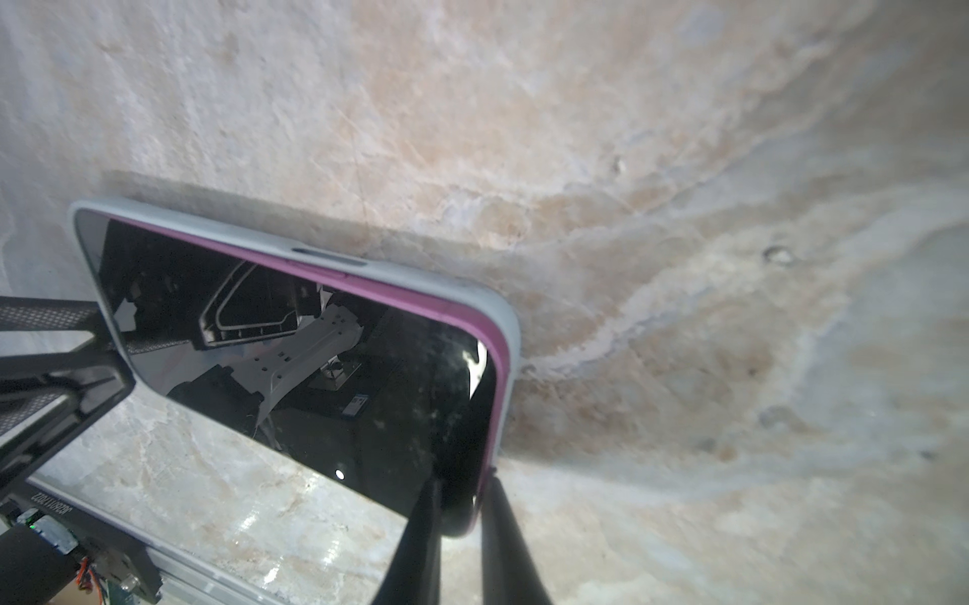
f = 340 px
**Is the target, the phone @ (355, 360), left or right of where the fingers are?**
left

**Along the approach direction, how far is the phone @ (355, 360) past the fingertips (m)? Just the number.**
0.014

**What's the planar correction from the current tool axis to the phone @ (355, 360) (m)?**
0.027 left, 0.033 up

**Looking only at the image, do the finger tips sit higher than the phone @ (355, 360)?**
no

